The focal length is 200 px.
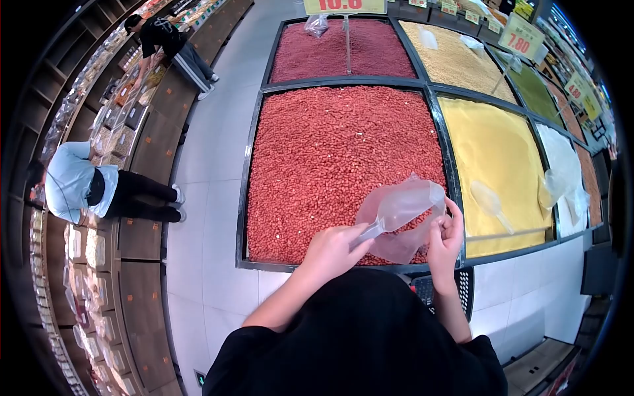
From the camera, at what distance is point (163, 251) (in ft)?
5.17

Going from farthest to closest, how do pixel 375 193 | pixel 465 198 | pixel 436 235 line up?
1. pixel 465 198
2. pixel 375 193
3. pixel 436 235

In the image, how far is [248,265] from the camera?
667 millimetres

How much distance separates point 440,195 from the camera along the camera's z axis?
14.83 inches

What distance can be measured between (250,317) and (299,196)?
418 mm

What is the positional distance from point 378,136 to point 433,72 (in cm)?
60.9

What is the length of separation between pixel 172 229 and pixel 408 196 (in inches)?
80.37

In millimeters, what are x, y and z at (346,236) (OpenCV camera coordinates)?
(54, 54, 352)

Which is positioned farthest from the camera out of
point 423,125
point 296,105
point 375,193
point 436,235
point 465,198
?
point 296,105

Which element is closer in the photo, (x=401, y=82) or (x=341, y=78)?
(x=401, y=82)

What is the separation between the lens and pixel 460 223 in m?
0.32

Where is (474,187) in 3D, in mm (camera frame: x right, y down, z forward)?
(593, -68, 587)

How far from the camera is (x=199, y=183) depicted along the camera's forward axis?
1.73 m

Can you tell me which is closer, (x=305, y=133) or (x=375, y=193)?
(x=375, y=193)

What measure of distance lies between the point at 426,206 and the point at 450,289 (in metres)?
0.18

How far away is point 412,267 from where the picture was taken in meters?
0.59

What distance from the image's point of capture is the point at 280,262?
0.69m

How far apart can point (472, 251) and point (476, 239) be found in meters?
0.07

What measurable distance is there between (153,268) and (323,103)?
7.207 feet

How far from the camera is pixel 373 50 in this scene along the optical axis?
78.3 centimetres

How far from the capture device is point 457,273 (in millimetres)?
956

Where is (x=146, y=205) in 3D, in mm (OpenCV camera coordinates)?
(-1969, 2, 1757)
